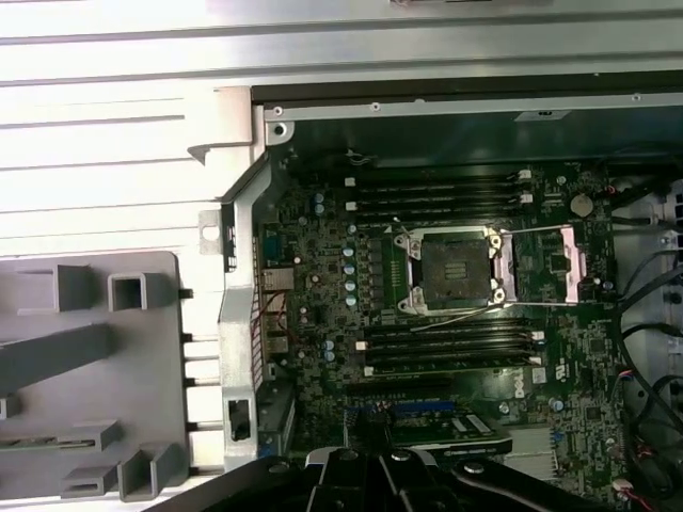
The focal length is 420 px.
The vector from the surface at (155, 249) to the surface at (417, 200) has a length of 23.8 centimeters.
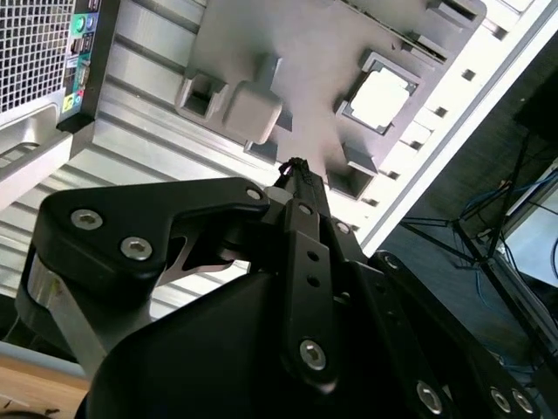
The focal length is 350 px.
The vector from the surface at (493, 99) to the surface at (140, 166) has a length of 37.2 centimeters.
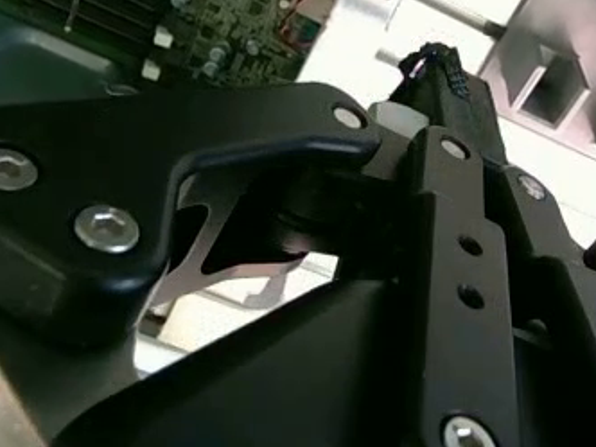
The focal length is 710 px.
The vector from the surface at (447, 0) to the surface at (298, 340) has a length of 31.2 centimeters.
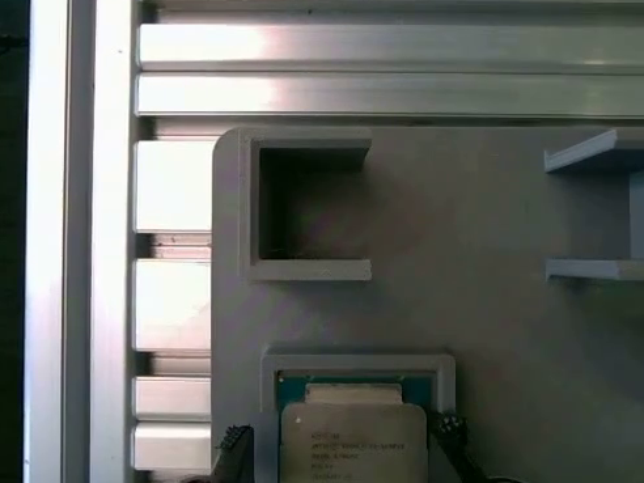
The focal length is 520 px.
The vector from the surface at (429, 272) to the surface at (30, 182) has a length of 13.7 centimeters.
